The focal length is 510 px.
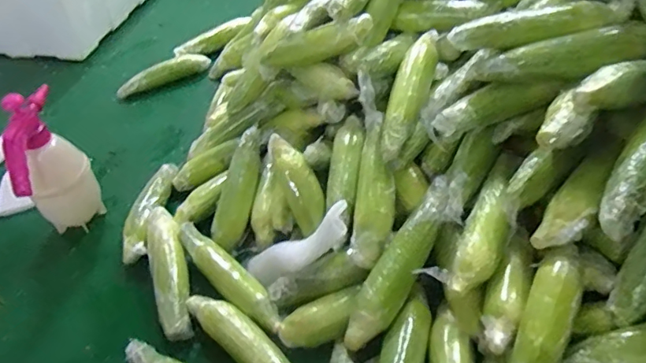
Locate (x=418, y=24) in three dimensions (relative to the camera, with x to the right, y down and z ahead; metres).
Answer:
(0.165, -0.273, 0.886)

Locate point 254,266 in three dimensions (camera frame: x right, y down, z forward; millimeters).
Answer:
(-110, 135, 805)

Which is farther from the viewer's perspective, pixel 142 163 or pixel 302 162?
pixel 142 163

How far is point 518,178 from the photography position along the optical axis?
2.227 feet

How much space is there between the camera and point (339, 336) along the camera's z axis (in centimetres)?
70.8

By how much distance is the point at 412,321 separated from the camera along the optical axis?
0.69 m

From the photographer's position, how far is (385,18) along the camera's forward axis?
2.830ft

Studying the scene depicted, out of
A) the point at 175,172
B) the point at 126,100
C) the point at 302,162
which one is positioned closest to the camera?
the point at 302,162

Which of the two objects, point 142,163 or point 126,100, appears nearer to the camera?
point 142,163

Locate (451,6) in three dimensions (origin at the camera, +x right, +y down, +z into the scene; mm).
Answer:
(214, -293, 859)

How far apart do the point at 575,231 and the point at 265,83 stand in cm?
57.4

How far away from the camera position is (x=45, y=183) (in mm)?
803

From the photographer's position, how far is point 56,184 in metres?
0.81

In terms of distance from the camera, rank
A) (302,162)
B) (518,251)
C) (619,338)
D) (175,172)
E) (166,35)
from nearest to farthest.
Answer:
(619,338) → (518,251) → (302,162) → (175,172) → (166,35)

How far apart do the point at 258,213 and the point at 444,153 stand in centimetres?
32.2

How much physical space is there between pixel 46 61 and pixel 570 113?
4.493 ft

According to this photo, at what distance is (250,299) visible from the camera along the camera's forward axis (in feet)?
2.46

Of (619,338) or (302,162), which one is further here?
(302,162)

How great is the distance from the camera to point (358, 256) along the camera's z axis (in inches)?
29.08

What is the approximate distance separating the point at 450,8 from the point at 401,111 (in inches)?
8.86

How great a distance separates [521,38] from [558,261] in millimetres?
307

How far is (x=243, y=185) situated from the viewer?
89.4 cm

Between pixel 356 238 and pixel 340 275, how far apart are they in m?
0.06
